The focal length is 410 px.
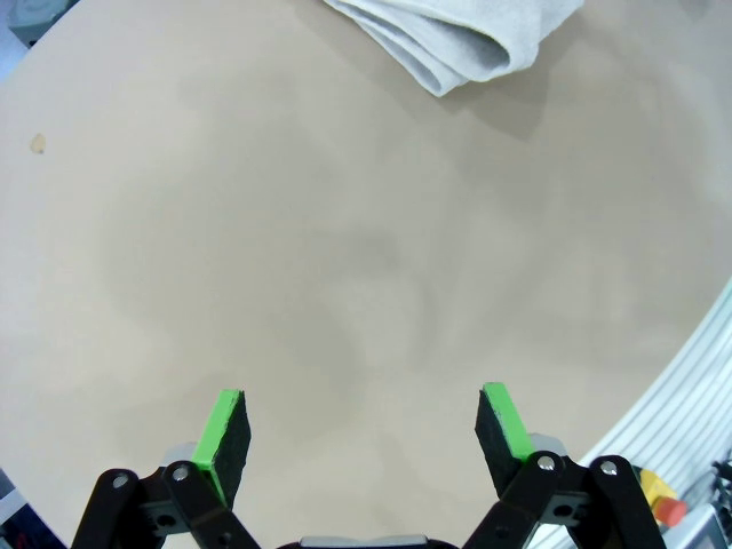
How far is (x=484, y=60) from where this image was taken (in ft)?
0.878

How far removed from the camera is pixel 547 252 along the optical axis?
285mm

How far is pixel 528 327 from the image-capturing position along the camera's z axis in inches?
11.28

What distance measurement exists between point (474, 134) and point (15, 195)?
37.1 centimetres

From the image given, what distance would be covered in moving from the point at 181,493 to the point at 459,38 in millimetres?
322

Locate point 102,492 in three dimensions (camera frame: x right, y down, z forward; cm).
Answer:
(-6.5, 5.2, 7.8)

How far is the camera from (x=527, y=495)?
8.1cm

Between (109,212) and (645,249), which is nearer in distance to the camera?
(109,212)

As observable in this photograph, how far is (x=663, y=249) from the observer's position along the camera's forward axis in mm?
294

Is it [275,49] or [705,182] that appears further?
[705,182]

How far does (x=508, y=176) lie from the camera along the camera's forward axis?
28.0 centimetres

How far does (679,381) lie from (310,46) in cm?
60.7

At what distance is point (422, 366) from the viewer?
28.2 cm

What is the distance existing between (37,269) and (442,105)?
0.336 meters

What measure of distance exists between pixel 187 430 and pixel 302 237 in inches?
6.49

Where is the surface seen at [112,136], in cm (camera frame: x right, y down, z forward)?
(-18.8, -10.8, 25.6)

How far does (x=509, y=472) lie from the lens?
100 millimetres

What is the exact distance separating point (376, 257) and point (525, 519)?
214mm

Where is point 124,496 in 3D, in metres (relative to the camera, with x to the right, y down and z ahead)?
(-0.058, 0.052, 0.078)

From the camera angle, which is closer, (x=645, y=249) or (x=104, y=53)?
(x=104, y=53)

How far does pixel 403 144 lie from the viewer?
0.273 m
